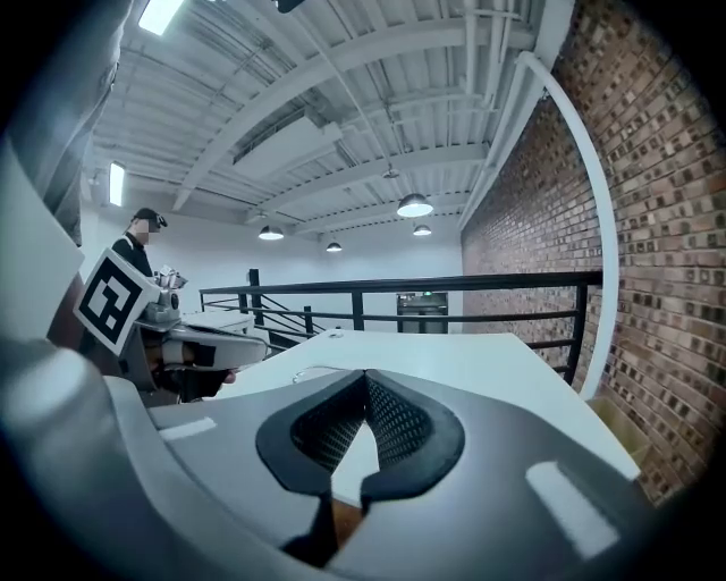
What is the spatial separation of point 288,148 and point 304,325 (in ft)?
13.39

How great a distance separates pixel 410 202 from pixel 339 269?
14.356ft

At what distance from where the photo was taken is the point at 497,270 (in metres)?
2.40

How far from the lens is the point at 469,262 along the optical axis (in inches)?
172.36

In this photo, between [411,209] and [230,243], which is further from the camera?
[230,243]

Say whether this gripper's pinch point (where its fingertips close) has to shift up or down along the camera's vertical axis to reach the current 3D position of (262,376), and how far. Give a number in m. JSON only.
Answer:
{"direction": "down", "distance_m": 0.190}

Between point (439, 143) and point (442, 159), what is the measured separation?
0.28 metres

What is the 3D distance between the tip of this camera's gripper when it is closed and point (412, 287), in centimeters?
89.7

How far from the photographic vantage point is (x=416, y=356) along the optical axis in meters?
0.48

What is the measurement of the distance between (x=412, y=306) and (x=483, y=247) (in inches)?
132.49

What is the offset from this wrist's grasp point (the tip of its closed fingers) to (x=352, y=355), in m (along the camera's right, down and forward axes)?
(-0.036, 0.171, 0.409)

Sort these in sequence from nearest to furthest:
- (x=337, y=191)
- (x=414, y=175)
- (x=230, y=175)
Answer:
(x=230, y=175), (x=414, y=175), (x=337, y=191)

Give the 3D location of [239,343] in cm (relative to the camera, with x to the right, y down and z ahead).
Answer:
(-11.7, 5.4, 13.3)

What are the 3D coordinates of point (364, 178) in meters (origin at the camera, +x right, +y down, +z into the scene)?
(-0.022, -1.824, 2.668)

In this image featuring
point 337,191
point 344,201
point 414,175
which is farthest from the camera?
point 344,201

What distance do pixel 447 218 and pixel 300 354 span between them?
5887 millimetres

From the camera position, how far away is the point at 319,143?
66.50 inches

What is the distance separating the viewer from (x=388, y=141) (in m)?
2.13

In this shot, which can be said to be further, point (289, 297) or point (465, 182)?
point (289, 297)

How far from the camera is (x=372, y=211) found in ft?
15.10

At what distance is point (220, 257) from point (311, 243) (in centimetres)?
330.6

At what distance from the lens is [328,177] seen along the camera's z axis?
114.09 inches

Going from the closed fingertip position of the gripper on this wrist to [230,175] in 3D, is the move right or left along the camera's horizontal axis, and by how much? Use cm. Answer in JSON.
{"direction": "left", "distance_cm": 242.7}

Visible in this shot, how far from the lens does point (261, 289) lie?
143.3 centimetres

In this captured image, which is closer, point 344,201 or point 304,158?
point 304,158

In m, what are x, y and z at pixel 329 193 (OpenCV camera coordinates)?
(-0.845, -2.121, 3.654)

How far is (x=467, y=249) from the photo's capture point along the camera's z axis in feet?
14.53
